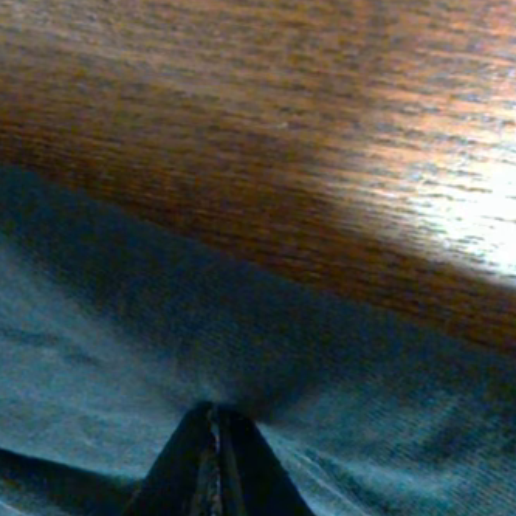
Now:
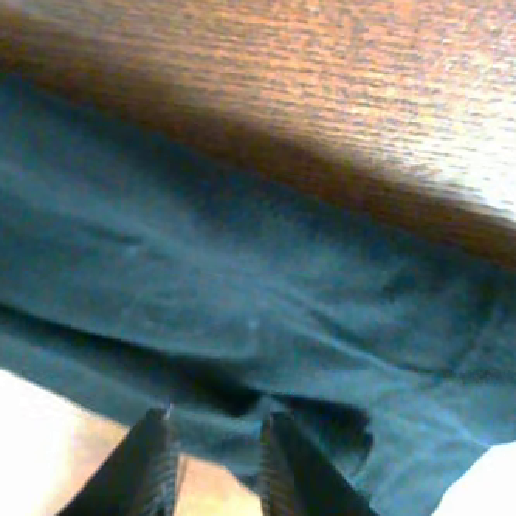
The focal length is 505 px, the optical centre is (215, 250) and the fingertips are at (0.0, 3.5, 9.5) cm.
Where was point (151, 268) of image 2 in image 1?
[79, 374]
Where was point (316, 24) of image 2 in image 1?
[311, 10]
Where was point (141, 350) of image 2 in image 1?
[82, 476]
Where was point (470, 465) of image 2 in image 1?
out of view
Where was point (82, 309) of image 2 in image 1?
out of view
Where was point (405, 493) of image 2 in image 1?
out of view
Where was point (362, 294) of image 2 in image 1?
[386, 453]
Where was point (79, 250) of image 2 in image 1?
out of view
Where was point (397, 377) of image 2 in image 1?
out of view
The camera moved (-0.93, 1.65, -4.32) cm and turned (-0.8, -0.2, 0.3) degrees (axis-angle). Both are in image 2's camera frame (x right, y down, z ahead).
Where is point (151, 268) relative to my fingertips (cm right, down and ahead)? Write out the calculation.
Same point in image 1: (79, 374)
Lens distortion: small
With the camera's turn undone = (79, 374) rotated by (0.8, 0.2, -0.3) degrees = (82, 367)
Shift in y = 367 - 268 = 99 px
Pixels from centre = 367 - 250 = 117 px
Depth = (focal length × move down - pixels from centre × move ahead) / shift = (505 × 1.65 - 117 × (-4.32)) / 99 = (833.25 - (-505.44)) / 99 = 1338.69 / 99 = 13.5 cm
Right of the camera = (x - centre x) × depth / focal length = (151 - 215) × 13.5 / 505 = -1.7 cm
Down from the camera = (y - centre y) × depth / focal length = (268 - 250) × 13.5 / 505 = 0.5 cm
From the fingertips = (right, down, depth) - fingertips = (-1.7, 0.5, 13.5) - (0.0, 3.5, 9.5) = (-1.7, -3.0, 4.0) cm
Between the fingers? no
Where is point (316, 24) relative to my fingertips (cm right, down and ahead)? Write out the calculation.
Same point in image 1: (311, 10)
Lens distortion: small
With the camera's turn undone = (311, 10) rotated by (0.8, 0.2, -0.3) degrees = (312, 1)
Shift in y = 1 - 24 = -23 px
Pixels from centre = 1 - 250 = -249 px
Depth = (focal length × move down - pixels from centre × move ahead) / shift = (505 × 1.65 - (-249) × (-4.32)) / (-23) = (833.25 - 1075.68) / (-23) = -242.43 / (-23) = 10.5 cm
Right of the camera = (x - centre x) × depth / focal length = (316 - 215) × 10.5 / 505 = 2.1 cm
Down from the camera = (y - centre y) × depth / focal length = (24 - 250) × 10.5 / 505 = -4.7 cm
From the fingertips = (right, down, depth) - fingertips = (2.1, -4.7, 10.5) - (0.0, 3.5, 9.5) = (2.1, -8.2, 1.0) cm
Between the fingers? no
